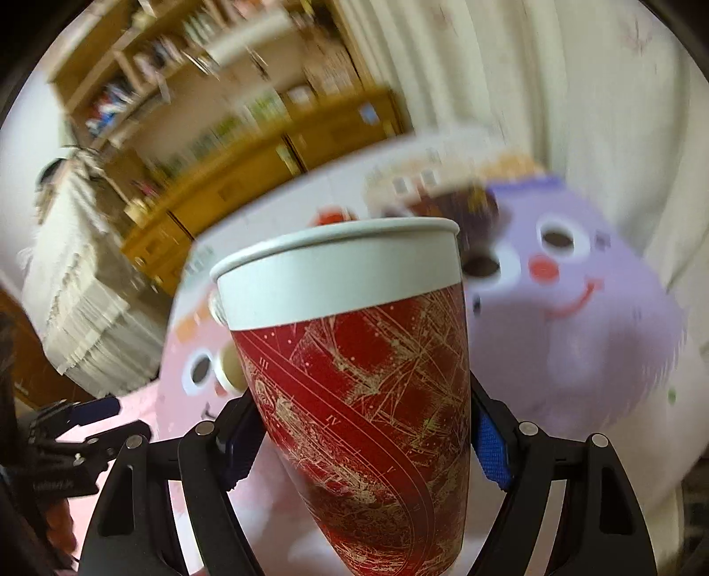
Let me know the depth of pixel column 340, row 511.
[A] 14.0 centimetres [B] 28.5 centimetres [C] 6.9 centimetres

C

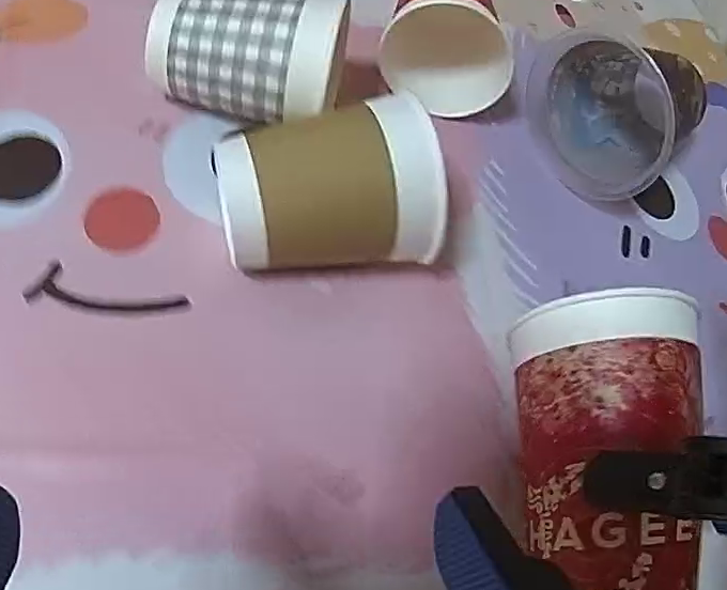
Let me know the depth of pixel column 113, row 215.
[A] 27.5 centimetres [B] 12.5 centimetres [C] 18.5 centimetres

A

